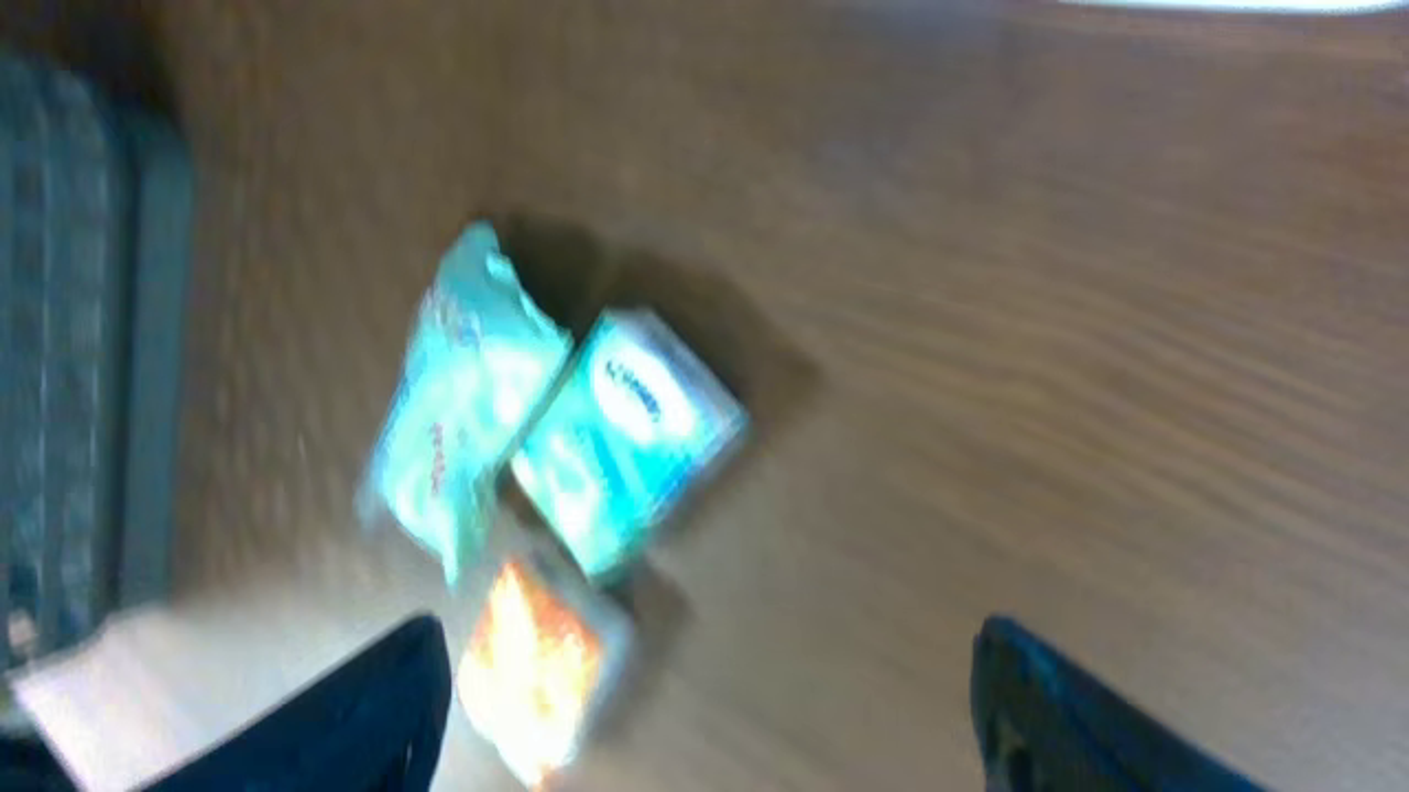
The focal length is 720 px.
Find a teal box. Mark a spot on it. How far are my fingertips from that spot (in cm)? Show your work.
Where the fingertips would meet: at (696, 655), depth ≈ 9.5 cm
Teal box: at (628, 441), depth ≈ 23.3 cm
Forward = object depth - fingertip depth = 23.3 - 9.5 = 13.8 cm
Right of the fingertips ≈ -2.2 cm
Down from the fingertips ≈ -1.9 cm
Distance = √(forward² + right² + down²) = √(13.8² + (-2.2)² + (-1.9)²) = 14.1 cm
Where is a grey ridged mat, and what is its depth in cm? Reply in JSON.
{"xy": [64, 331], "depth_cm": 36.9}
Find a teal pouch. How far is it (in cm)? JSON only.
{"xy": [452, 408], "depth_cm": 25.6}
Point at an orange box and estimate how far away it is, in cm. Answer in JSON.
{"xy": [536, 647], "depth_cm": 26.1}
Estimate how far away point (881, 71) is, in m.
0.21
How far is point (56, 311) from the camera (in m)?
0.36
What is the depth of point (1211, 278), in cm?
17.2
